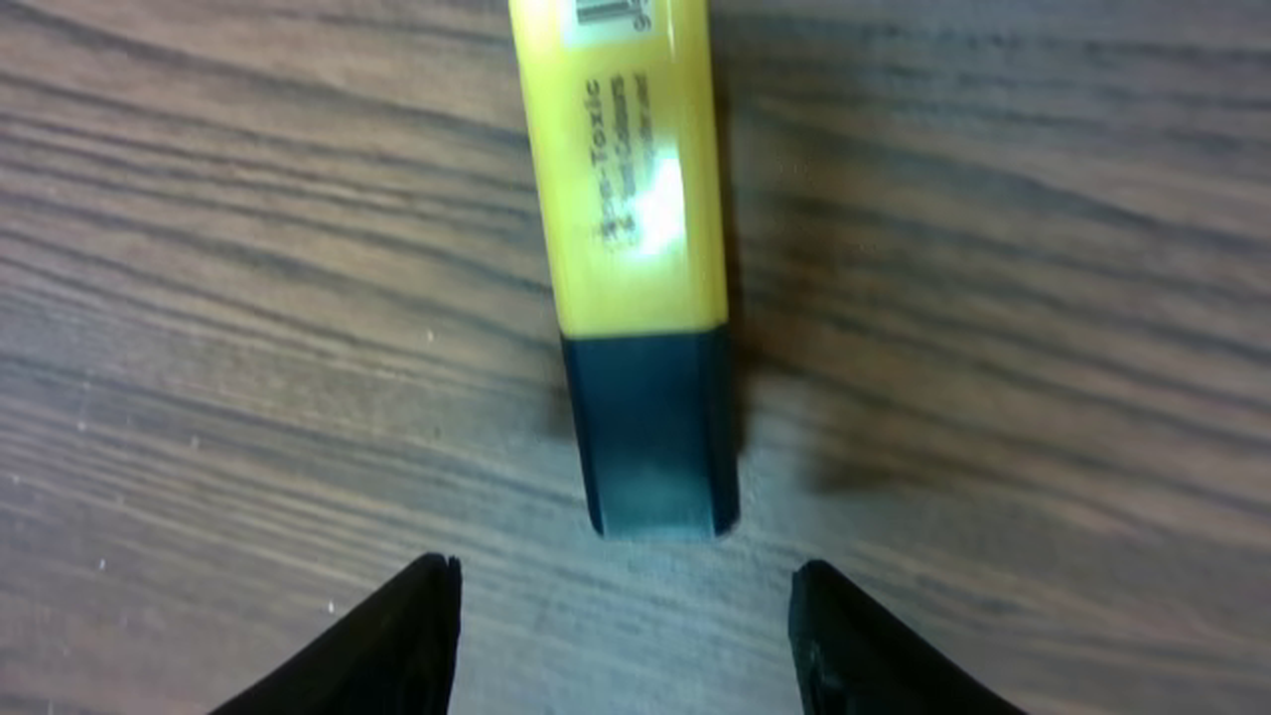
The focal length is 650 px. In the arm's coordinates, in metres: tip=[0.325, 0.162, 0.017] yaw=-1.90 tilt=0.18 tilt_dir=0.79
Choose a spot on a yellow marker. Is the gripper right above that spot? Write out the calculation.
Yellow marker: pixel (610, 52)
Going straight down, the gripper lands at: (636, 557)
Gap right in the picture ~ -0.004 m
Gap up in the picture ~ 0.073 m
Picture right, in the arm's axes = (cos(yaw), sin(yaw)) = (cos(-1.90), sin(-1.90)) = (-0.323, -0.946)
Picture up, in the arm's axes = (-sin(yaw), cos(yaw)) = (0.946, -0.323)
Move = gap right * picture right + gap up * picture up = -0.004 * (-0.323, -0.946) + 0.073 * (0.946, -0.323) = (0.070, -0.020) m
Target = tip + move = (0.325, 0.162) + (0.070, -0.020) = (0.395, 0.142) m
Length of the move = sqrt(0.070**2 + (-0.020)**2) = 0.073 m
Lined up (within 0.02 m)? 0.073 >= 0.02, so no
